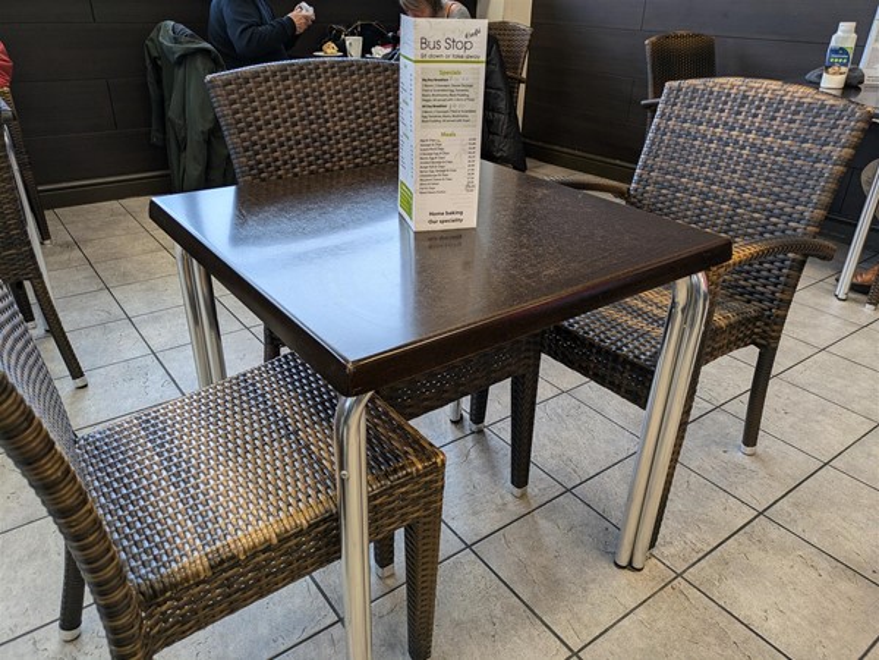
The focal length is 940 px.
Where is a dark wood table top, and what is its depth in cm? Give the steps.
Position in the image: (422, 277)
Edges: (158, 225), (725, 260)
Apparent size = sqrt((725 - 158)^2 + (260 - 225)^2) = 568 px
Physical size ≈ 79.8 cm
Depth = focal length * physical size / apparent size = 940 * 79.8 / 568 = 132.1 cm
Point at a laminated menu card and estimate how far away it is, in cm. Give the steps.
Position in the image: (441, 121)
Edges: (438, 228), (443, 19)
Apparent size = sqrt((443 - 438)^2 + (228 - 19)^2) = 209 px
Physical size ≈ 29.7 cm
Depth = focal length * physical size / apparent size = 940 * 29.7 / 209 = 133.6 cm
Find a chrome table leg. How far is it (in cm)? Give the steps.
Position in the image: (664, 417)
Edges: (629, 563), (699, 273)
Apparent size = sqrt((699 - 629)^2 + (563 - 273)^2) = 298 px
Physical size ≈ 50.1 cm
Depth = focal length * physical size / apparent size = 940 * 50.1 / 298 = 158.0 cm
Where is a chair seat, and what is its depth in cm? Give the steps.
Position in the image: (245, 483)
Edges: (98, 506), (441, 453)
Apparent size = sqrt((441 - 98)^2 + (506 - 453)^2) = 347 px
Physical size ≈ 48.7 cm
Depth = focal length * physical size / apparent size = 940 * 48.7 / 347 = 131.9 cm
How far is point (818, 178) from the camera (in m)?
1.764
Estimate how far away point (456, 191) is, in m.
1.412
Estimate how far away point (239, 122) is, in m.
1.745
